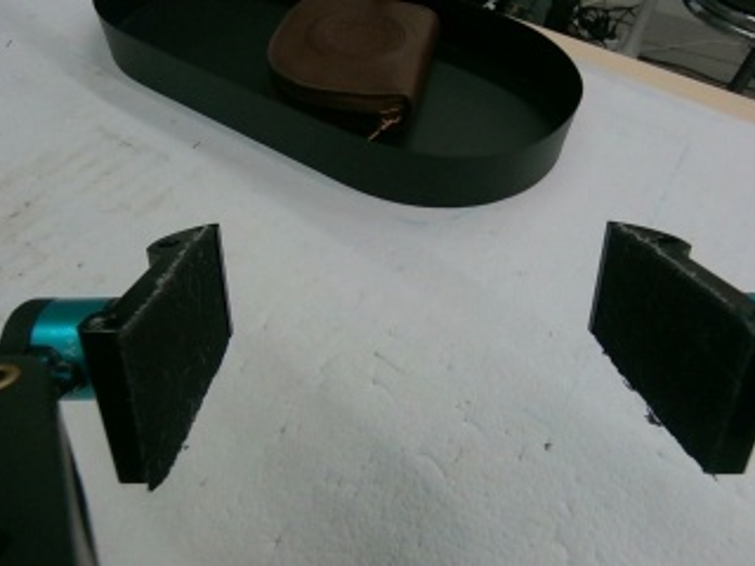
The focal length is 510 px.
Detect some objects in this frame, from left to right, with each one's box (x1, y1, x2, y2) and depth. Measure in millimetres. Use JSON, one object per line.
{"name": "black oval tray", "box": [94, 0, 583, 208], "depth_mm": 295}
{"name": "brown leather pouch", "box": [267, 0, 439, 139], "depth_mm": 260}

